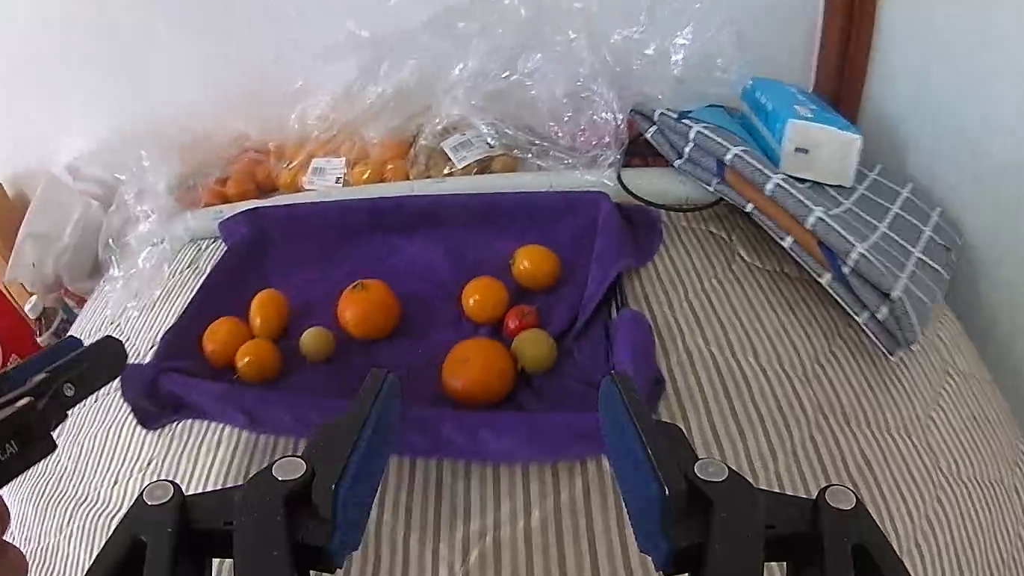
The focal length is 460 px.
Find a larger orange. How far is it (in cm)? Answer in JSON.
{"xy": [479, 366], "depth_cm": 25.0}
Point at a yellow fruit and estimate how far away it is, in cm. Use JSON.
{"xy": [317, 342], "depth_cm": 29.3}
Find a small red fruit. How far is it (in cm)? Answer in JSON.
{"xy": [520, 315], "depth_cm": 28.9}
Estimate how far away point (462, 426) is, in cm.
22.2
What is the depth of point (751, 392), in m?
0.25
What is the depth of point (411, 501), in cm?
22.4
